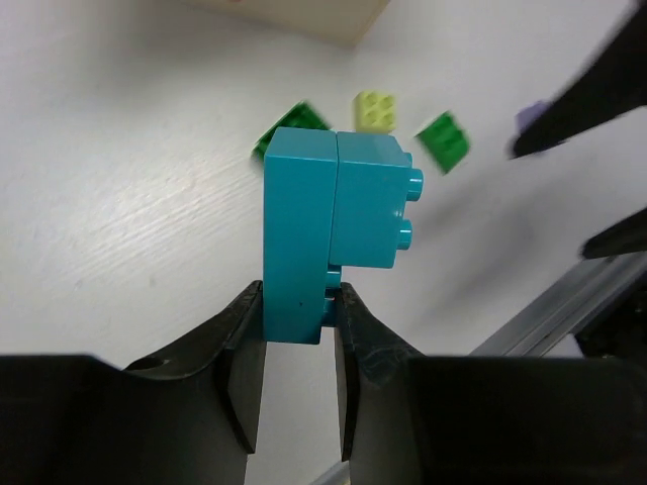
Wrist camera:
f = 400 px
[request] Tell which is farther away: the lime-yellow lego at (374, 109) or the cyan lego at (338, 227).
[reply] I'd go with the lime-yellow lego.
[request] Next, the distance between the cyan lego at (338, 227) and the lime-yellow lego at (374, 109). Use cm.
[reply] roughly 25.8 cm
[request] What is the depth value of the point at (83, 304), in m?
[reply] 0.278 m from the camera.
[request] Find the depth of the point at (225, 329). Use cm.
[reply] The camera is 9.5 cm from the point at (225, 329).
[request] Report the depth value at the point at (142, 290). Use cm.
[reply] It's about 29.0 cm away.
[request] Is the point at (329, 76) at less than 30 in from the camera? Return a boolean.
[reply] True
